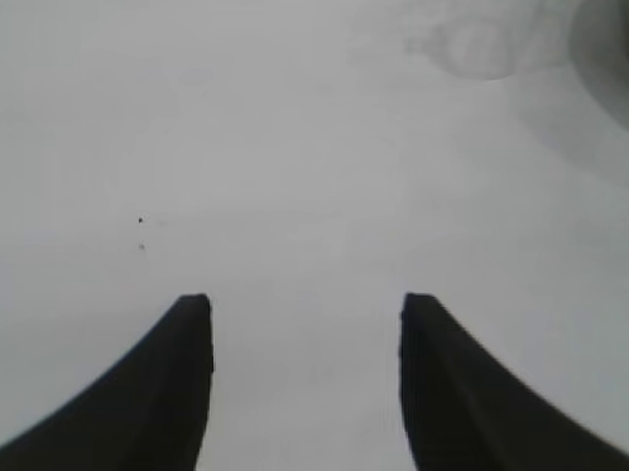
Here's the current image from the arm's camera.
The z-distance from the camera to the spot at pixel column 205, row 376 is 4.5 in.
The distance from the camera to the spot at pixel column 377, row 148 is 16.8 in.
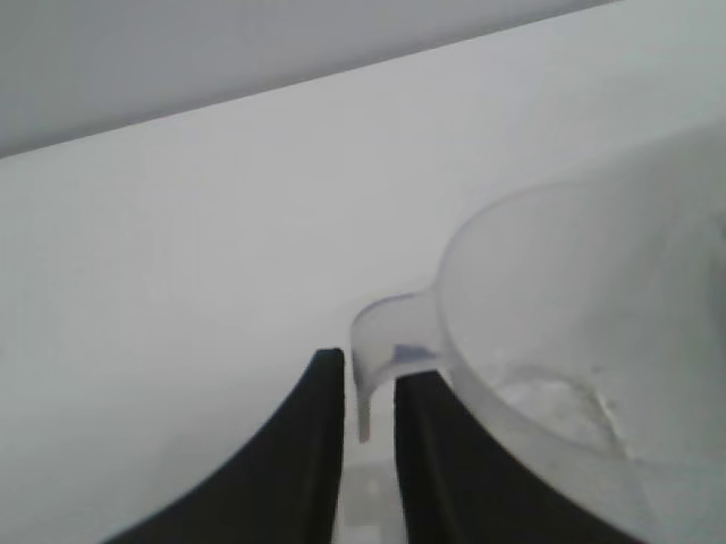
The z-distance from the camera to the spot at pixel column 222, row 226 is 9.7 in.
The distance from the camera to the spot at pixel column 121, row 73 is 12.4 in.
